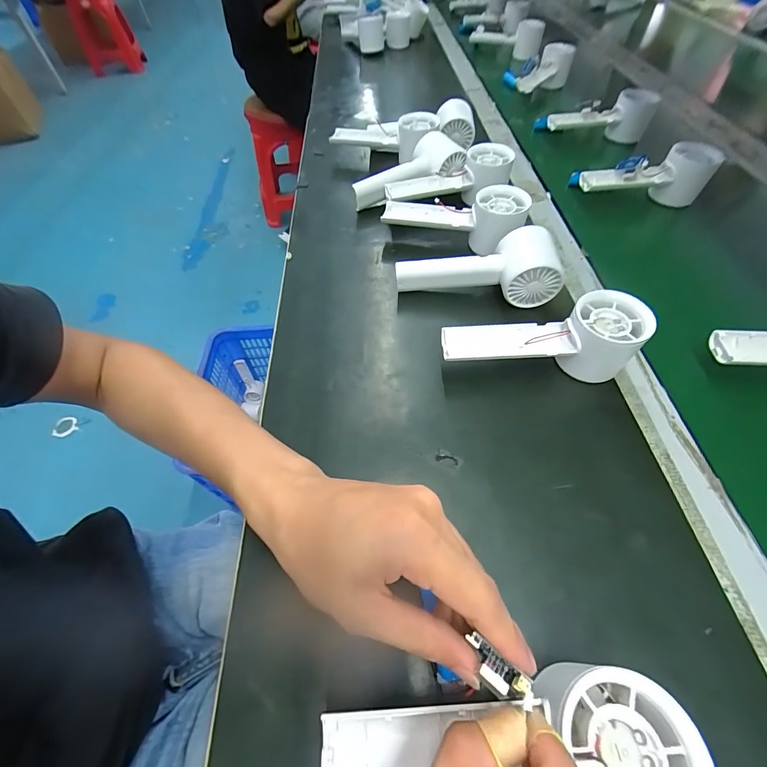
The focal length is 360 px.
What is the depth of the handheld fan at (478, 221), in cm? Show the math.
Edge pixels: (382, 221), (531, 198)
True size ≈ 17.3 cm
Size in the image = √((531 - 382)² + (221 - 198)²) = 151 px
Distance from the camera = focal length × true size / size in the image = 360 × 17.3 / 151 = 41.2 cm
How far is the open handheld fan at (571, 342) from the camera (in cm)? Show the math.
Edge pixels: (444, 360), (650, 308)
True size ≈ 18.1 cm
Size in the image = √((650 - 444)² + (360 - 308)²) = 212 px
Distance from the camera = focal length × true size / size in the image = 360 × 18.1 / 212 = 30.7 cm
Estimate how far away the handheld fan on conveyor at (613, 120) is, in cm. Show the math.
Edge pixels: (536, 119), (642, 135)
True size ≈ 17.4 cm
Size in the image = √((642 - 536)² + (135 - 119)²) = 107 px
Distance from the camera = focal length × true size / size in the image = 360 × 17.4 / 107 = 58.5 cm
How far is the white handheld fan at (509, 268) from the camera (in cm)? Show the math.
Edge pixels: (397, 291), (555, 246)
True size ≈ 16.7 cm
Size in the image = √((555 - 397)² + (291 - 246)²) = 164 px
Distance from the camera = focal length × true size / size in the image = 360 × 16.7 / 164 = 36.7 cm
